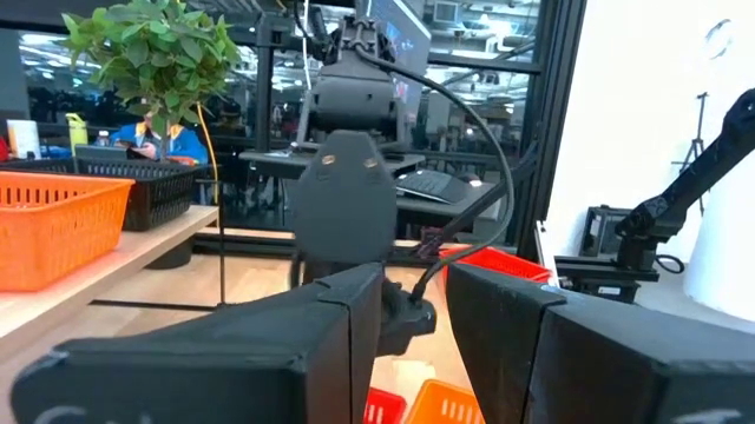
* **sideways and up-down gripper shift to the red basket @ <386, 404> (centimetres):** 0.6 left and 19.2 down
* **the black basket @ <158, 199> lateral displacement from the jaws (centimetres):** 22.7 left
* **the black basket @ <158, 199> depth from viewpoint (centimetres):** 36.9
